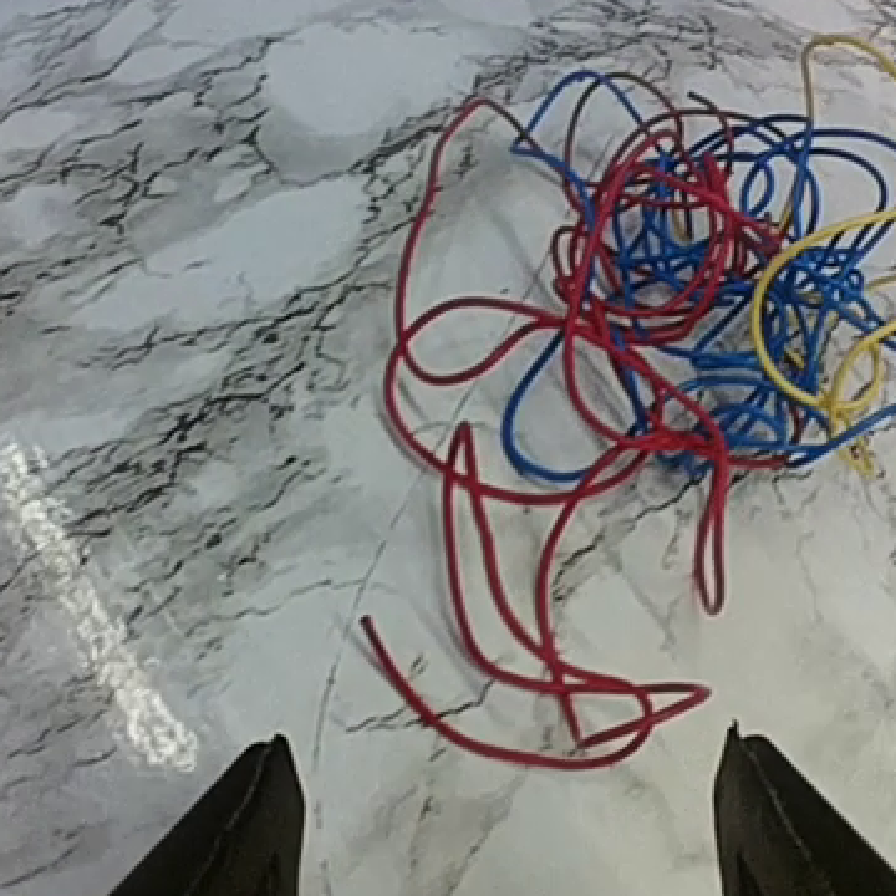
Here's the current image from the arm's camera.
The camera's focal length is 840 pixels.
- If the goal is to get the marble at (56, 499) farther from the photo's vertical midline, should I tap its right or left side?
A. left
B. right
- B
- To bring the marble at (56, 499) to the middle of the view, should the image content be dragged right or left?
A. right
B. left
- A
